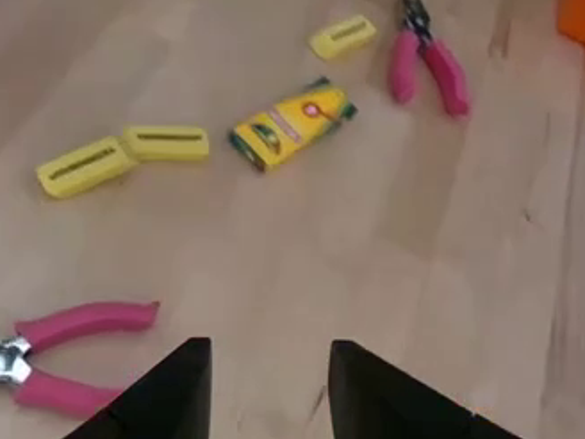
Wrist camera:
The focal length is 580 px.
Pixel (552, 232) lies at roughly 47.7 cm from the camera.
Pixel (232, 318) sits 34.0 cm from the camera.
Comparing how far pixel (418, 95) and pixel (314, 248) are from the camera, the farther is pixel (418, 95).
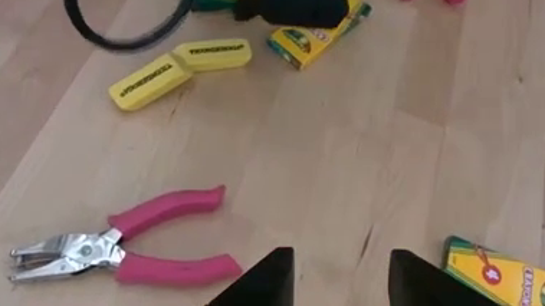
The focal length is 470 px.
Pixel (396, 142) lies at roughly 37.6 cm from the camera.
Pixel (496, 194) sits 37.0 cm from the camera.
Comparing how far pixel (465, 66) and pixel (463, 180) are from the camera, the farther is pixel (465, 66).
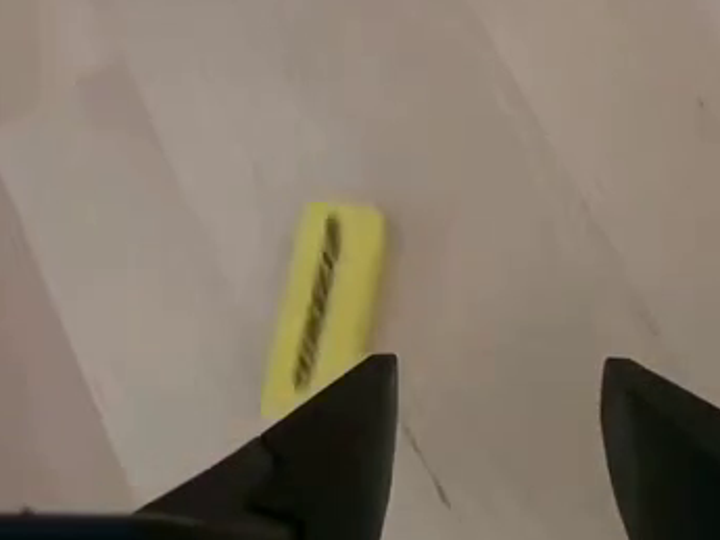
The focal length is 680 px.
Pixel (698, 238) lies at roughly 15.9 cm from the camera.
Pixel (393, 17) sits 18.7 cm from the camera.
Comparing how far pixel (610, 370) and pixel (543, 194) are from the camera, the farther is pixel (543, 194).
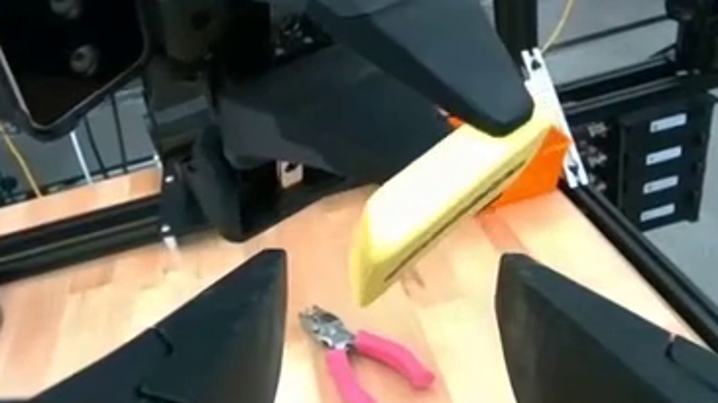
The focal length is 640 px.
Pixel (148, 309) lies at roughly 62.6 cm from the camera.
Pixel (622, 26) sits 314.6 cm from the camera.
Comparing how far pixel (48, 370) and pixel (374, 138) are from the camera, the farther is pixel (48, 370).
